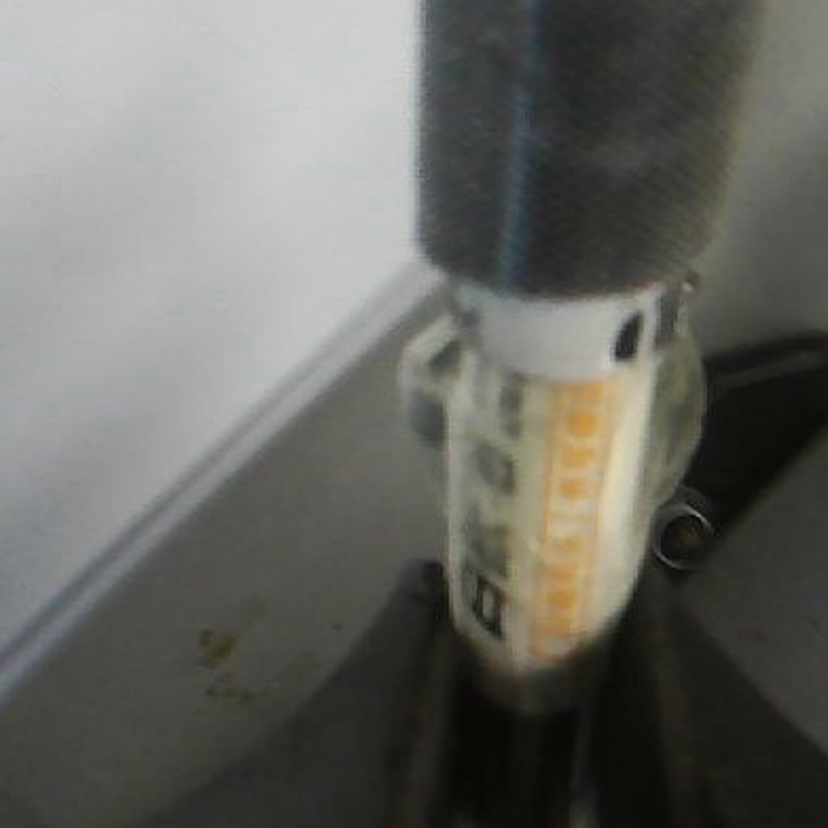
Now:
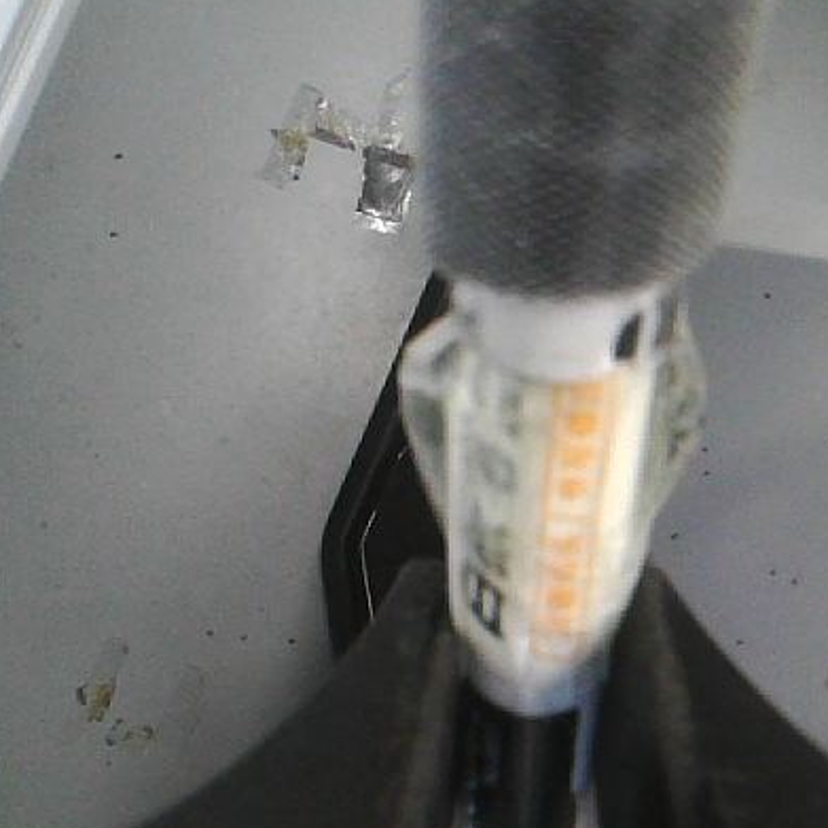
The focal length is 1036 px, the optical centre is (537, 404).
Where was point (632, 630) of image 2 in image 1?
on the gripper
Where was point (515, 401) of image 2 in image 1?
moved
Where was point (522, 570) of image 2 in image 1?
moved
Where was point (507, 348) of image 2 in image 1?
moved
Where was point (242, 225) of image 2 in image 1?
hidden
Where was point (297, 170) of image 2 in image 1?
hidden
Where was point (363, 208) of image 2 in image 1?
hidden
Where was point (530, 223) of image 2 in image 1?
moved
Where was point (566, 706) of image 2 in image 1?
moved
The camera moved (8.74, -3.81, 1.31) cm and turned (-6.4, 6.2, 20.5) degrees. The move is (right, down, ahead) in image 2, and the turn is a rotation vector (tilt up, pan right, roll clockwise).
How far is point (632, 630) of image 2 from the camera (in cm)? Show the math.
In image 1: it moves with the camera, so can't triangulate
Depth ≈ 10.1 cm
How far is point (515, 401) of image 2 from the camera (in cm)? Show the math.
In image 1: it moved, so can't triangulate
Depth ≈ 7.9 cm
